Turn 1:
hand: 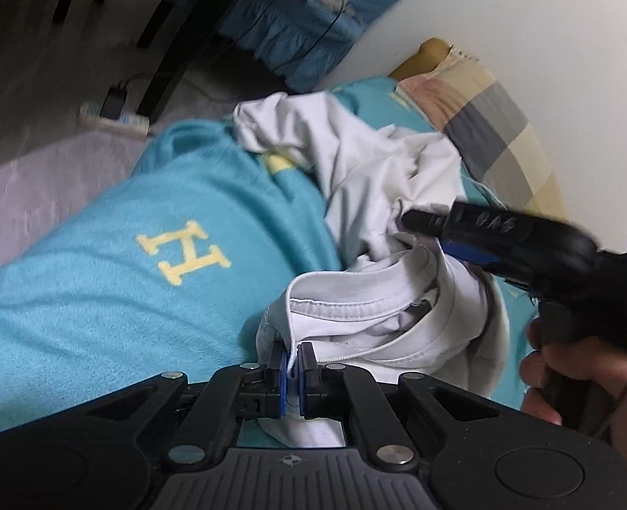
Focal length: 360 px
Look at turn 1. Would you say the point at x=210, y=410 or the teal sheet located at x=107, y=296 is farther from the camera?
teal sheet located at x=107, y=296
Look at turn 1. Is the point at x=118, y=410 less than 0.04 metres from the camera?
no
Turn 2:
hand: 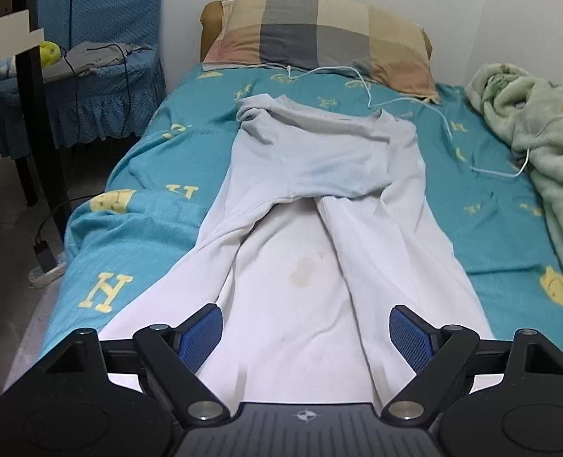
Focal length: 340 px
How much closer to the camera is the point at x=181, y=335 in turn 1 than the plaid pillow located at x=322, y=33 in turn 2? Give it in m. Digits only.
0.751
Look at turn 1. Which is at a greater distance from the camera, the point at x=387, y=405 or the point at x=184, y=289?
point at x=184, y=289
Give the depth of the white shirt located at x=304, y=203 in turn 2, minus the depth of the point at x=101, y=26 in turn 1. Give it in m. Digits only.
-0.410
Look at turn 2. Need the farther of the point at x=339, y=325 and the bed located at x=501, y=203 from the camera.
bed located at x=501, y=203
